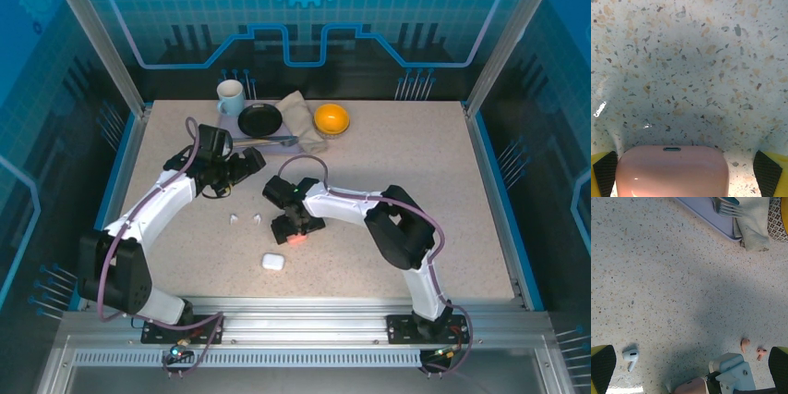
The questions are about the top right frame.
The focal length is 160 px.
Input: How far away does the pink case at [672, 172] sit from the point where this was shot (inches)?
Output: 3.0 in
